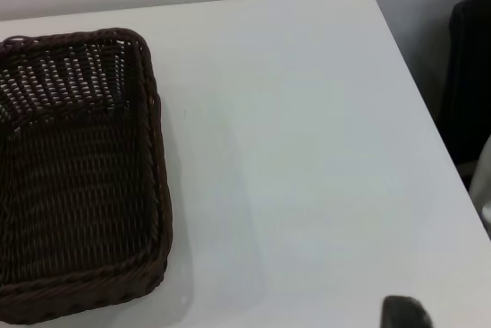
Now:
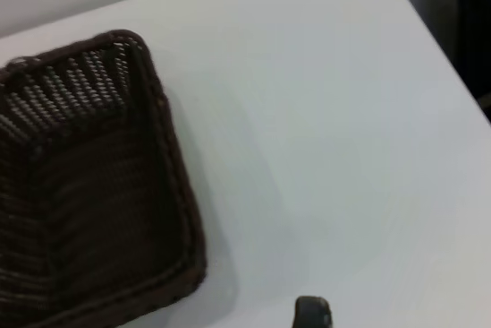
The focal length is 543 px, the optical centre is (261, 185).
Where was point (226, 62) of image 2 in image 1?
[220, 81]
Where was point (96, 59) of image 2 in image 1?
[95, 52]
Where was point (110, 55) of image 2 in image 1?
[110, 51]
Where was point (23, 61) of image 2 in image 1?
[21, 40]
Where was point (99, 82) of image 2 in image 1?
[93, 75]
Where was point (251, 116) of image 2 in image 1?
[236, 136]
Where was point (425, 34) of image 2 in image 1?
[413, 90]
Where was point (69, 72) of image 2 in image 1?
[65, 60]
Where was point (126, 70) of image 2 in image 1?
[122, 68]
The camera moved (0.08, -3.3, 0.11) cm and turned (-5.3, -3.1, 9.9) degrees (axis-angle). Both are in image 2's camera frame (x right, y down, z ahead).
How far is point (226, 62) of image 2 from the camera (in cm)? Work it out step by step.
Match in image 1: (220, 81)
Lens distortion: small
Corrected for the turn = (220, 81) rotated by (5.3, 3.1, -9.9) degrees = (227, 35)
Disparity in y = 35 − 62 = -27 px
Pixels from centre = 35 − 185 = -150 px
Depth = (focal length × move down − pixels from centre × move ahead) ÷ disparity = (543 × (-3.3) − (-150) × 0.11) ÷ (-27) = (-1791.9 − (-16.5)) ÷ (-27) = -1775.4 ÷ (-27) = 65.8 cm
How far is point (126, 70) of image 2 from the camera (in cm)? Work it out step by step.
Match in image 1: (122, 68)
Lens distortion: small
Corrected for the turn = (122, 68) rotated by (5.3, 3.1, -9.9) degrees = (128, 40)
Disparity in y = 40 − 70 = -30 px
Pixels from centre = 40 − 185 = -145 px
Depth = (focal length × move down − pixels from centre × move ahead) ÷ disparity = (543 × (-3.3) − (-145) × 0.11) ÷ (-30) = (-1791.9 − (-15.95)) ÷ (-30) = -1775.95 ÷ (-30) = 59.2 cm
